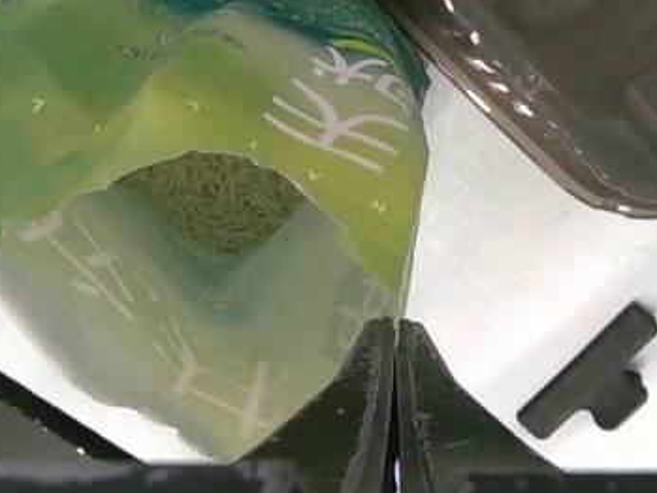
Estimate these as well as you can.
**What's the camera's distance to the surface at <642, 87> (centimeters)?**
28.7 cm

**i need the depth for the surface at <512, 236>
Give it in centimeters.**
39.3 cm

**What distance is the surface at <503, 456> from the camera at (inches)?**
3.1 in

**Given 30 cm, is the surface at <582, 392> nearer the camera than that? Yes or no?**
no

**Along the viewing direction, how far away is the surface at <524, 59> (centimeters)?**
27.1 cm

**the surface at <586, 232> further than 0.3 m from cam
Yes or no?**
yes

